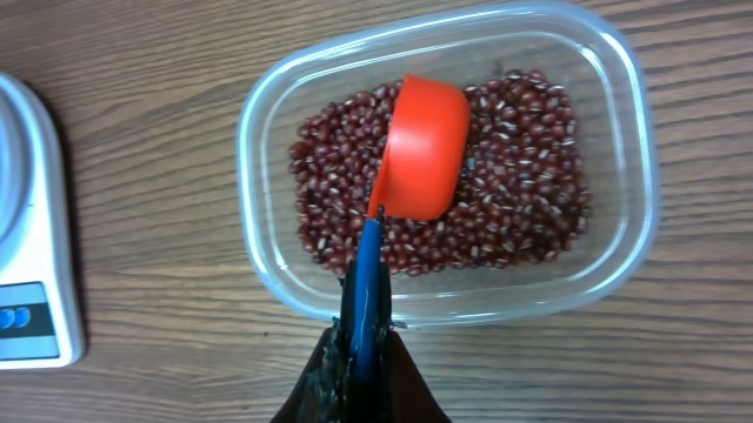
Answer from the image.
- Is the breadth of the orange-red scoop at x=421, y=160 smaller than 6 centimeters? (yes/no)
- Yes.
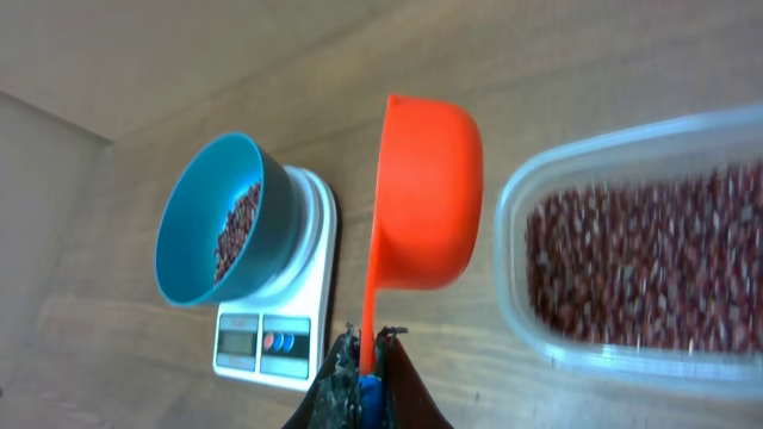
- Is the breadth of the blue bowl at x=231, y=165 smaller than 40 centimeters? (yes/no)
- Yes.
